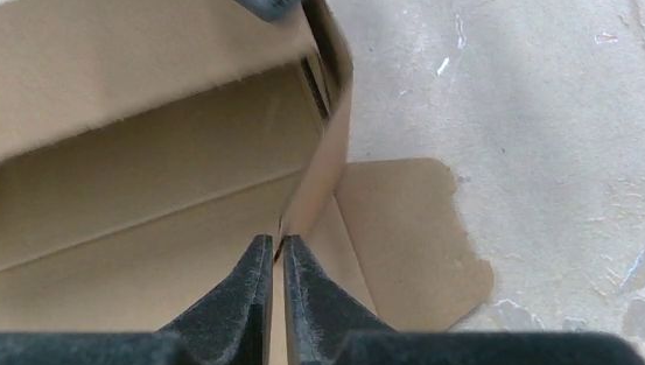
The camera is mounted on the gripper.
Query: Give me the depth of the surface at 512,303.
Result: 8.2 in
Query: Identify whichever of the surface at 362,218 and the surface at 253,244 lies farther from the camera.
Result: the surface at 362,218
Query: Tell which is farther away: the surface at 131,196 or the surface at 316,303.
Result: the surface at 131,196
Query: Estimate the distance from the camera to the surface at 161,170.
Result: 8.8 in
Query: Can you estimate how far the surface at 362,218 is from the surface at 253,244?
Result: 3.7 in
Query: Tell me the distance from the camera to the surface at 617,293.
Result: 8.2 in
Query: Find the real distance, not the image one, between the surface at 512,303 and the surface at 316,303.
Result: 5.6 in
